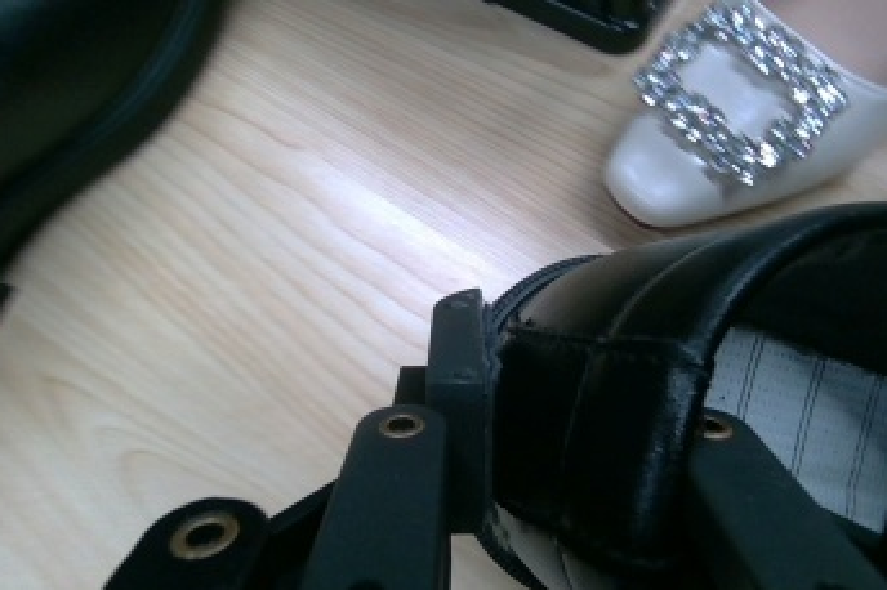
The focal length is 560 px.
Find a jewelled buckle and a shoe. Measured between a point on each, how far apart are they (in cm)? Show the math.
Jewelled buckle: pixel (743, 158), depth ~ 17.2 cm
Shoe: pixel (779, 86), depth ~ 16.9 cm
Gap across the image ~ 2.3 cm
Depth gap = 17.2 - 16.9 = 0.3 cm
Total distance = sqrt(gap across the image**2 + depth gap**2) = sqrt(2.3**2 + 0.3**2) = 2.3 cm
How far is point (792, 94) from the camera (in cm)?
16.9
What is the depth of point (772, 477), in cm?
6.4
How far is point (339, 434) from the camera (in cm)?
19.2
